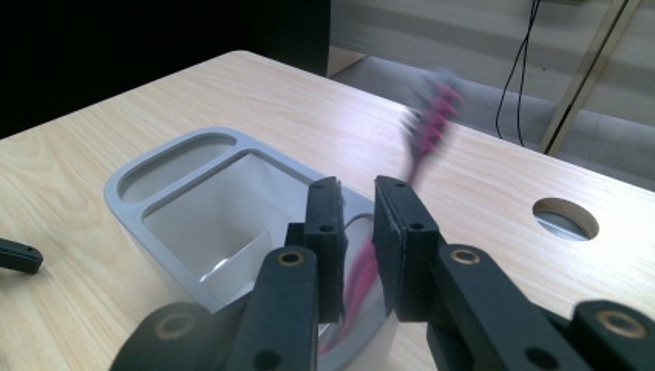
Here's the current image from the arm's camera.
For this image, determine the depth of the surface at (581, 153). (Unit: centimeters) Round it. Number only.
139
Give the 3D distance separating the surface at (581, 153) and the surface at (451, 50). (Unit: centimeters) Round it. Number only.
70
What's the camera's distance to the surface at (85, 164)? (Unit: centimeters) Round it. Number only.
37
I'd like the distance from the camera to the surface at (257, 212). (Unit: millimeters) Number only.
231
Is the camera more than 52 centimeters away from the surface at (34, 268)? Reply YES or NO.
NO
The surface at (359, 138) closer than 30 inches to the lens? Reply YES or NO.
YES
